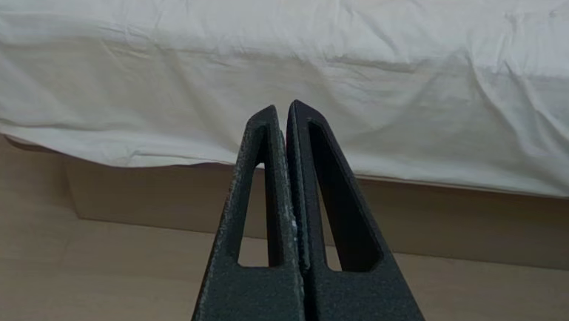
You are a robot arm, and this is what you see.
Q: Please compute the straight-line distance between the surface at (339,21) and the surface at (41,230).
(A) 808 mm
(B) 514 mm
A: A
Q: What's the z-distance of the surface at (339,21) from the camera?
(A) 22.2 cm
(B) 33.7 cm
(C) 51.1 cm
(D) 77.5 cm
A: D
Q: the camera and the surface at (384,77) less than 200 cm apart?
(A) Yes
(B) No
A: A
